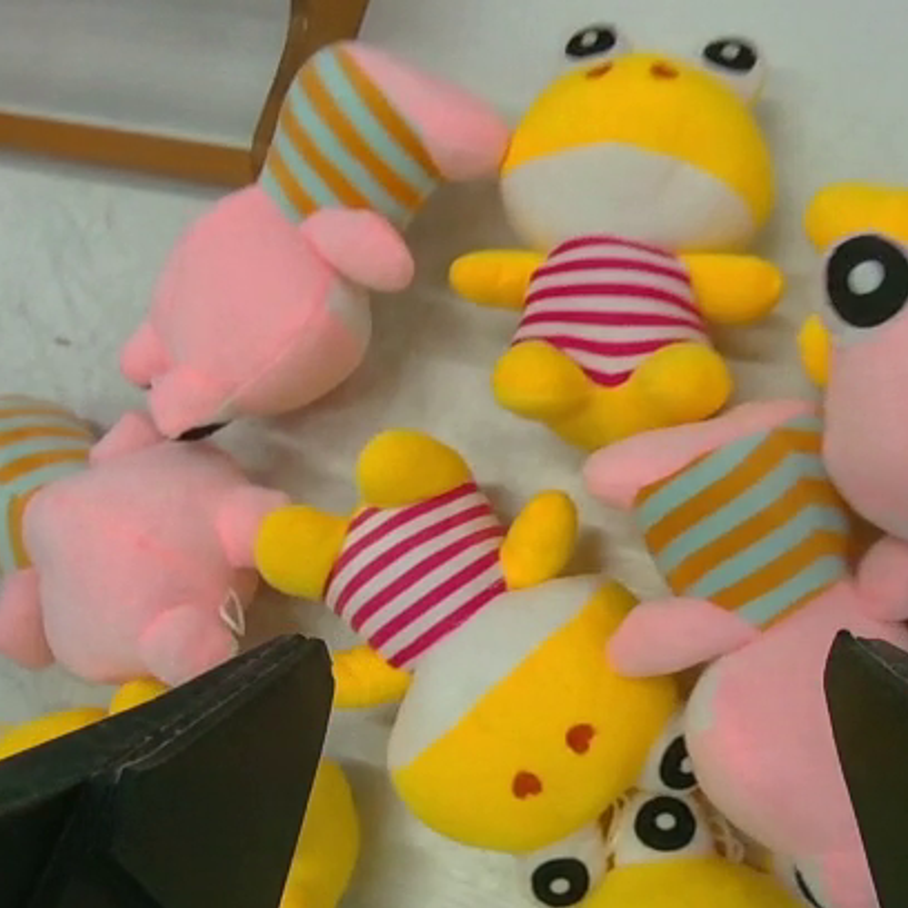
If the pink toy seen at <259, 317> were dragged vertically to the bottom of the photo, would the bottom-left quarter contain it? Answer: Yes.
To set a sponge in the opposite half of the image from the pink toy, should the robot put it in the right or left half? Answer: Right.
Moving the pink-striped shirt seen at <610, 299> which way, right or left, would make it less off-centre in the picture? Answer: Left.
